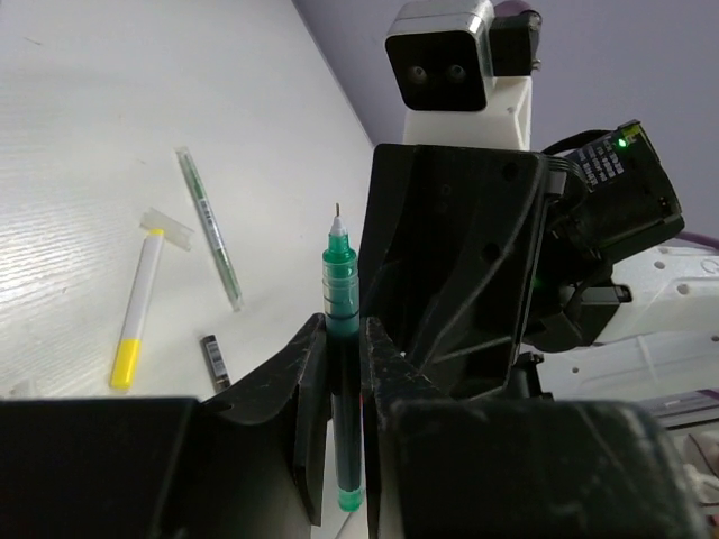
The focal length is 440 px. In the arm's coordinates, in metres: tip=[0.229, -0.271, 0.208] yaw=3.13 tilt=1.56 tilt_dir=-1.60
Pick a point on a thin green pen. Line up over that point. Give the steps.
Thin green pen: pixel (185, 162)
Going straight down, the gripper lands at: (93, 446)
Gap right in the picture ≈ -0.011 m, ignoring height (the point only appears right of the landing spot because of the viewpoint)
Gap up in the picture ≈ 0.245 m
Picture right, in the arm's axes = (cos(yaw), sin(yaw)) = (cos(3.13), sin(3.13)) = (-1.000, 0.012)
Picture up, in the arm's axes = (-sin(yaw), cos(yaw)) = (-0.012, -1.000)
Move = gap right · picture right + gap up · picture up = -0.011 · (-1.000, 0.012) + 0.245 · (-0.012, -1.000) = (0.008, -0.245) m
Target = tip + move = (0.229, -0.271) + (0.008, -0.245) = (0.237, -0.516) m
Distance to move = √(0.008² + (-0.245)²) = 0.245 m
Lined up to begin with (within 0.02 m)? 0.245 ≥ 0.02, so no
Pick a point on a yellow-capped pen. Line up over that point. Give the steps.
Yellow-capped pen: pixel (130, 339)
Going straight down, the gripper lands at: (93, 446)
Gap right in the picture ≈ -0.003 m
Gap up in the picture ≈ 0.067 m
Picture right, in the arm's axes = (cos(yaw), sin(yaw)) = (cos(3.13), sin(3.13)) = (-1.000, 0.012)
Picture up, in the arm's axes = (-sin(yaw), cos(yaw)) = (-0.012, -1.000)
Move = gap right · picture right + gap up · picture up = -0.003 · (-1.000, 0.012) + 0.067 · (-0.012, -1.000) = (0.002, -0.067) m
Target = tip + move = (0.229, -0.271) + (0.002, -0.067) = (0.231, -0.338) m
Distance to move = √(0.002² + (-0.067)²) = 0.067 m
Lined up to begin with (within 0.02 m)? 0.067 ≥ 0.02, so no
